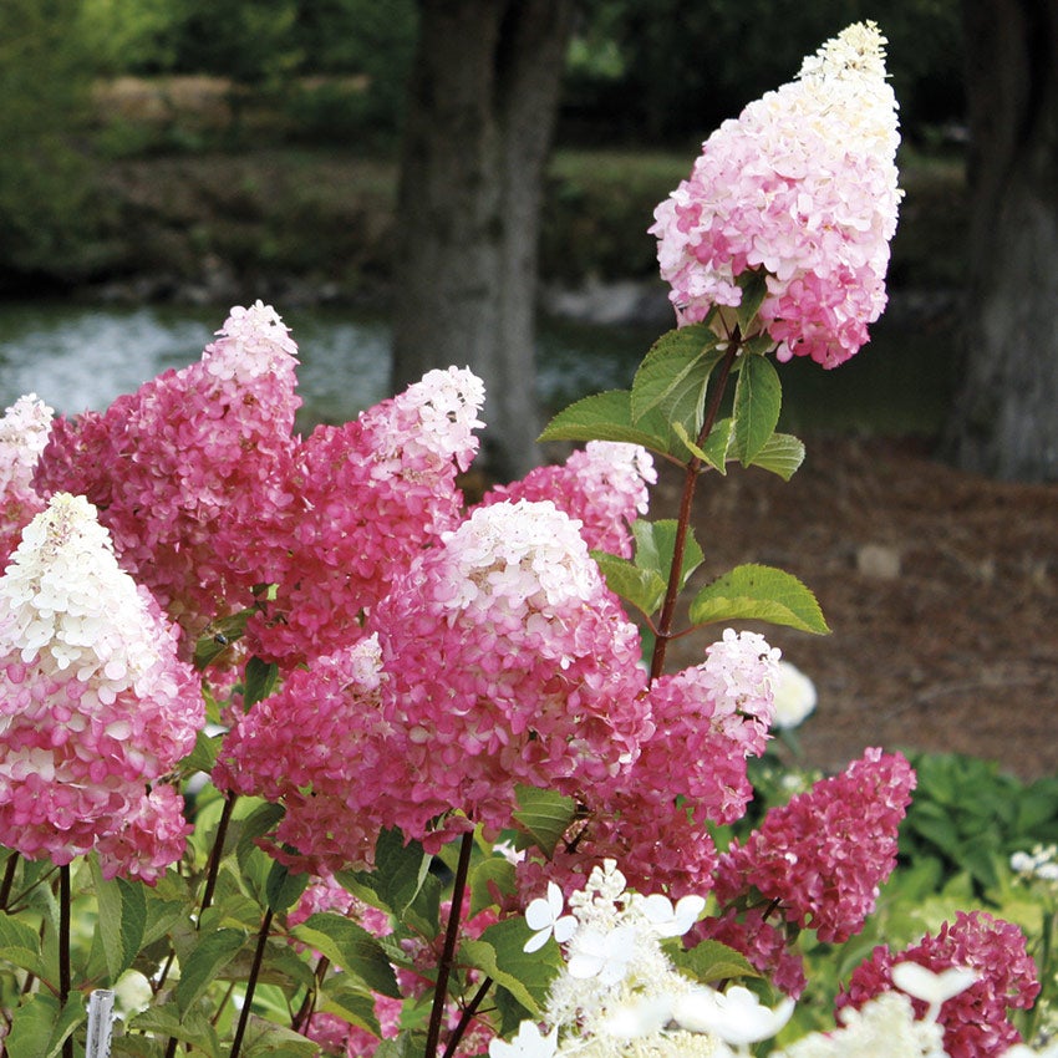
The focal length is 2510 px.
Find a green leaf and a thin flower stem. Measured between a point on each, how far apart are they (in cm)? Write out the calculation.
Green leaf: at (758, 600), depth ≈ 153.0 cm
Thin flower stem: at (685, 513), depth ≈ 154.2 cm
Offset across the image ≈ 6.9 cm
Depth offset = 154.2 - 153.0 = 1.2 cm
Total distance = √(offset across the image² + depth offset²) = √(6.9² + 1.2²) = 7.0 cm
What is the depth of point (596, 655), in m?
1.32
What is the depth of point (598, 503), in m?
1.65
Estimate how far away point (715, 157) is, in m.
1.48
